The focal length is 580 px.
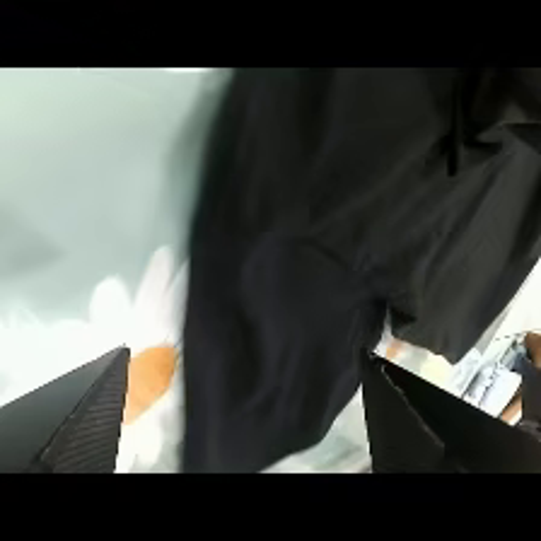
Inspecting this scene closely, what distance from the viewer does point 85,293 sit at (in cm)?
19.2

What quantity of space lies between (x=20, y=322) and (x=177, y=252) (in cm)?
6.2

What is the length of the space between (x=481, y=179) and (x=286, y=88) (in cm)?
23.9

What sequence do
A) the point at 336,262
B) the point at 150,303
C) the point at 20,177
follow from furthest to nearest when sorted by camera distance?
1. the point at 336,262
2. the point at 150,303
3. the point at 20,177

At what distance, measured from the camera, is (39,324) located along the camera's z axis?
7.25 inches

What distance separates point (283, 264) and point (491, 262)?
0.33m

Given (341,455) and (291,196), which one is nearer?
(291,196)

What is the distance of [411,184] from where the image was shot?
12.78 inches

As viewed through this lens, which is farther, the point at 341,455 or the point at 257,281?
the point at 341,455

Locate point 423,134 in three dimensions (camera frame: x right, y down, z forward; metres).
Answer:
(0.087, -0.074, 0.294)

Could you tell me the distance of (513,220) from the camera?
514mm

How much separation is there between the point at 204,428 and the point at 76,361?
11.2 centimetres

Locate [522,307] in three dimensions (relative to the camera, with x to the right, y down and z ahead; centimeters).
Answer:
(42.8, 4.4, 91.8)

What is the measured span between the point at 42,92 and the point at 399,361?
1.437 feet

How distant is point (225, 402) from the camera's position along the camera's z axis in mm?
302

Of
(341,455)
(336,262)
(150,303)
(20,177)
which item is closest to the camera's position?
(20,177)

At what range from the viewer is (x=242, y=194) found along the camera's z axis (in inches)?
8.88

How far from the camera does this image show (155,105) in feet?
0.57

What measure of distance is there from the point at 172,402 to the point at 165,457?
38mm

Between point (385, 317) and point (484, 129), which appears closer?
point (484, 129)

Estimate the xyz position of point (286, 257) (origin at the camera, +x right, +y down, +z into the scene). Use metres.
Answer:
(0.016, -0.011, 0.274)

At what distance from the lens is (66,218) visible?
0.17 meters

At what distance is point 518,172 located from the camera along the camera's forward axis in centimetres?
45.3
